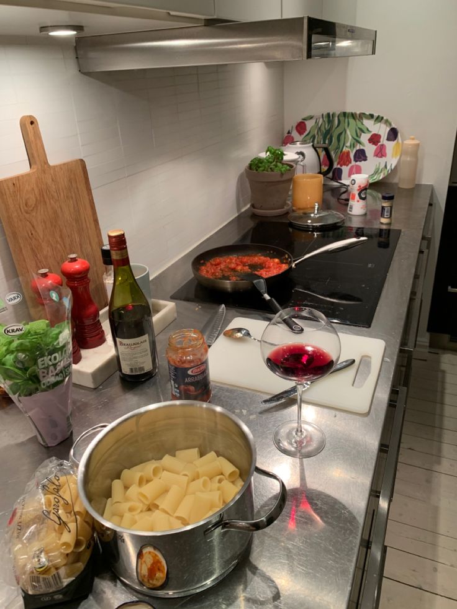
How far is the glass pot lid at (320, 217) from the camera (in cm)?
188.6
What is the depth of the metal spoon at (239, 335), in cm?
115.8
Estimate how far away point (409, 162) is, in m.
2.197
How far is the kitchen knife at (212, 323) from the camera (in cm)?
121.1
